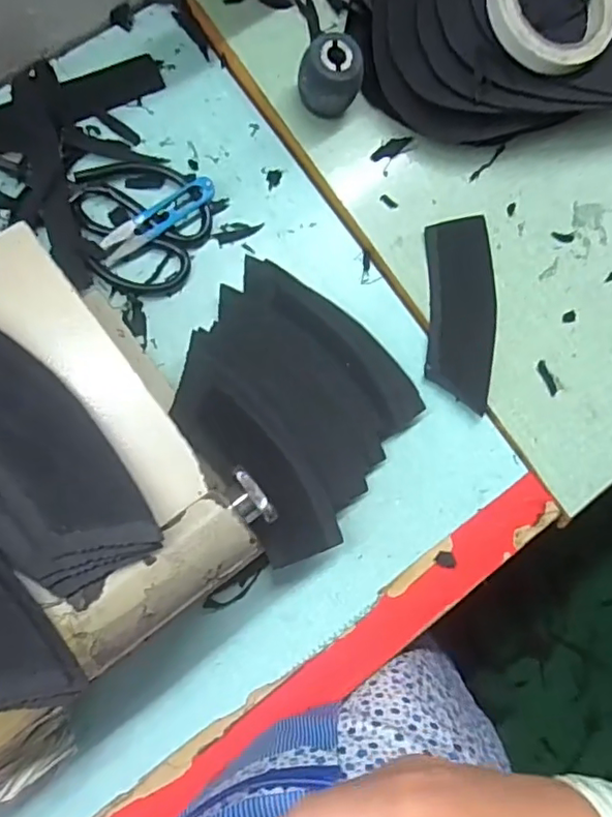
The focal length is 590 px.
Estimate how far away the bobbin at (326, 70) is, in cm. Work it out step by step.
Endpoints: (331, 32), (331, 119)
Physical span ≈ 6.8 cm
Span in pixels = 119 - 32 = 87 px
Distance = focal length × physical span / span in pixels = 590 × 6.8 / 87 = 46.1 cm
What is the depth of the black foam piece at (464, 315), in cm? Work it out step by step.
Endpoints: (473, 215), (476, 413)
Physical span ≈ 16.3 cm
Span in pixels = √((476 - 473)² + (413 - 215)²) = 198 px
Distance = focal length × physical span / span in pixels = 590 × 16.3 / 198 = 48.6 cm
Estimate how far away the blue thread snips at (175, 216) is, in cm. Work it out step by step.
Endpoints: (104, 259), (214, 189)
Physical span ≈ 10.2 cm
Span in pixels = √((214 - 104)² + (259 - 189)²) = 130 px
Distance = focal length × physical span / span in pixels = 590 × 10.2 / 130 = 46.3 cm
